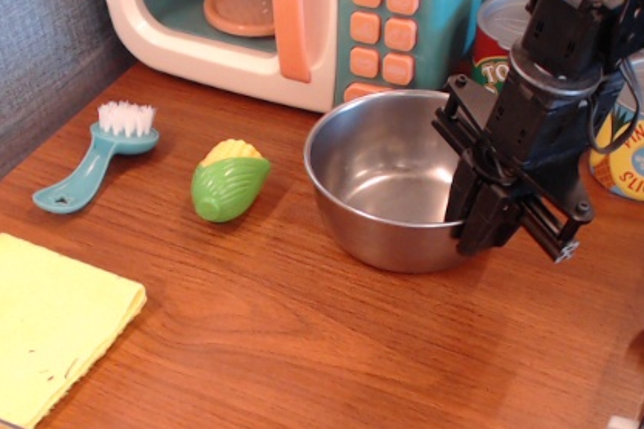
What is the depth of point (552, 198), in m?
0.417
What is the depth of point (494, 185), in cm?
44.1
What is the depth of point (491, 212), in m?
0.445
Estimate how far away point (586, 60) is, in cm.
38.7
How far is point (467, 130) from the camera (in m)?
0.464
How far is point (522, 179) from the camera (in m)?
0.437
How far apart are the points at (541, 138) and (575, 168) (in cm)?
2.8
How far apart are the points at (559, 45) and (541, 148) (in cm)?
5.2
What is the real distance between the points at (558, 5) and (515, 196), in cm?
9.0
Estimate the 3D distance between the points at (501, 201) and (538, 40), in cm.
7.7
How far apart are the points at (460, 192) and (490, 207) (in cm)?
2.2
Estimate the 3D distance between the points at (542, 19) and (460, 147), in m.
0.091
